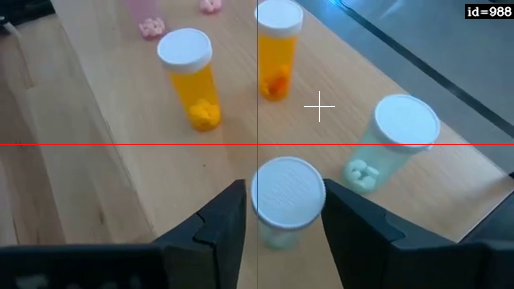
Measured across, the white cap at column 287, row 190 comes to 26 millimeters.
